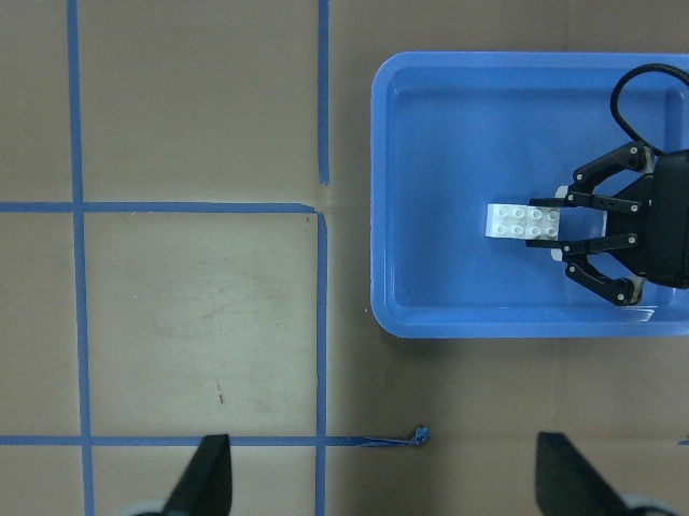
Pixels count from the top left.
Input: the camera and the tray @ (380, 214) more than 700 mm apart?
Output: nope
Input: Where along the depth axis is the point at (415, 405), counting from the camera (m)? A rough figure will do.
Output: 0.51 m or so.
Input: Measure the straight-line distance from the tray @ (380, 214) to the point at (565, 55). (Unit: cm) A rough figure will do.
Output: roughly 22 cm
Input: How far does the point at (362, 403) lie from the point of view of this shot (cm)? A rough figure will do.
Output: Roughly 51 cm from the viewpoint.
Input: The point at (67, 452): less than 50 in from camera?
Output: yep
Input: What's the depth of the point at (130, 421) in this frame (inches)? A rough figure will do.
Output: Maybe 20 in.
